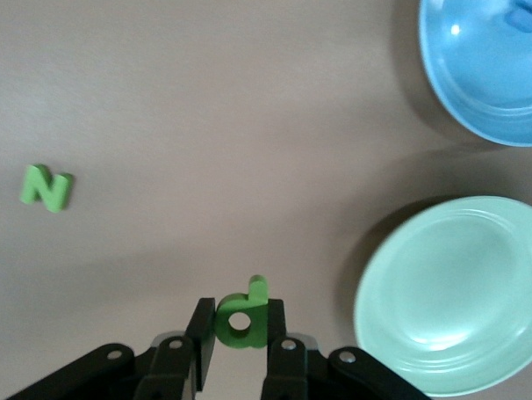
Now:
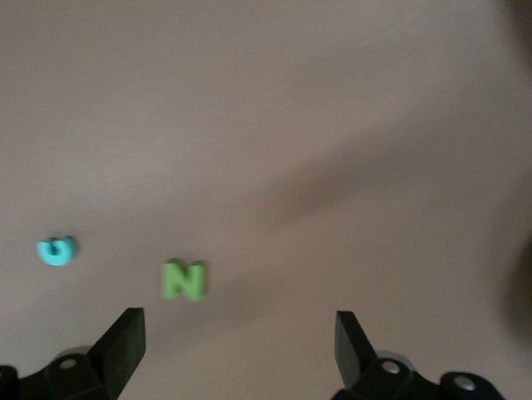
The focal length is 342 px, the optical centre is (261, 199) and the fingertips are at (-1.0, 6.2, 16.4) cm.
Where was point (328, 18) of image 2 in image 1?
out of view
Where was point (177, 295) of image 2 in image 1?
[35, 202]
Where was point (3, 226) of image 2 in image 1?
out of view
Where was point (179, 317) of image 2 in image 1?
[32, 226]
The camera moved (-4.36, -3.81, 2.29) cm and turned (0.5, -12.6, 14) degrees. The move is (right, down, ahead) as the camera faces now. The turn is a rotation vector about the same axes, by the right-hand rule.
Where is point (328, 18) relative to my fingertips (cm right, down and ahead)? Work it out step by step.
In image 1: out of view, so can't triangulate
Estimated depth ≈ 22.7 cm
Right of the camera = (x − centre x) × depth / focal length = (328 − 261) × 22.7 / 342 = 4.4 cm
Down from the camera = (y − centre y) × depth / focal length = (18 − 199) × 22.7 / 342 = -12.0 cm
Offset = (right, down, depth) − fingertips = (4.4, -12.0, 22.7) − (-1.0, 6.2, 16.4) = (5.4, -18.2, 6.3) cm
If I closed now, would that point be between the fingertips? no
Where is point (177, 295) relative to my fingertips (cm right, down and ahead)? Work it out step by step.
In image 1: (35, 202)
Lens distortion: small
With the camera's turn undone = (35, 202) rotated by (-0.5, 12.6, -14) degrees = (137, 245)
Disparity in y = 245 − 295 = -50 px
Pixels from centre = 245 − 199 = 46 px
Depth = (focal length × move down − pixels from centre × move ahead) / disparity = (342 × (-3.81) − 46 × 2.29) / (-50) = (-1303.02 − 105.34) / (-50) = -1408.36 / (-50) = 28.2 cm
Right of the camera = (x − centre x) × depth / focal length = (177 − 261) × 28.2 / 342 = -6.9 cm
Down from the camera = (y − centre y) × depth / focal length = (295 − 199) × 28.2 / 342 = 7.9 cm
Offset = (right, down, depth) − fingertips = (-6.9, 7.9, 28.2) − (-1.0, 6.2, 16.4) = (-5.9, 1.7, 11.8) cm
If I closed now, would that point be between the fingertips? no
